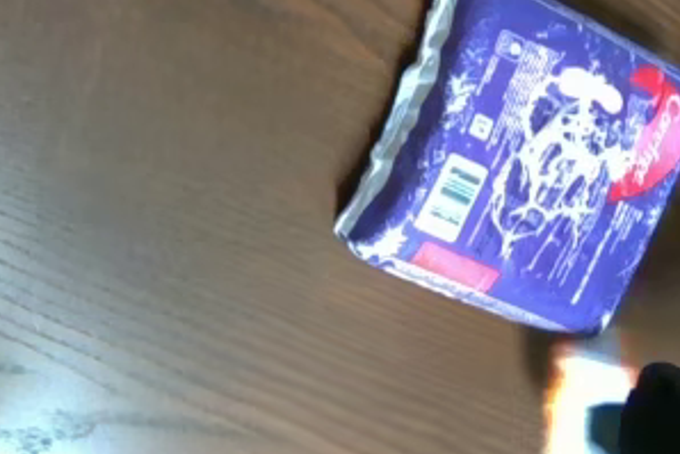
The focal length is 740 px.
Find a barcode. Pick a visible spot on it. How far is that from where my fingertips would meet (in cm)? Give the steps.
Where the fingertips would meet: at (252, 405), depth ≈ 9.5 cm
Barcode: at (450, 201), depth ≈ 29.6 cm
Ahead = object depth − fingertip depth = 29.6 − 9.5 = 20.1 cm
Right of the fingertips ≈ 7.7 cm
Down from the fingertips ≈ -1.0 cm
Distance = √(ahead² + right² + down²) = √(20.1² + 7.7² + (-1.0)²) = 21.5 cm
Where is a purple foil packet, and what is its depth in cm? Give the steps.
Position in the image: (541, 126)
Edge pixels: (460, 297), (585, 20)
Size in pixels = √((585 − 460)² + (297 − 20)²) = 304 px
Real size ≈ 12.4 cm
Distance from the camera = focal length × real size / size in pixels = 740 × 12.4 / 304 = 30.2 cm
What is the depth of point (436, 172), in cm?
29.3
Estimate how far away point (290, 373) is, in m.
0.351
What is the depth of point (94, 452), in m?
0.334
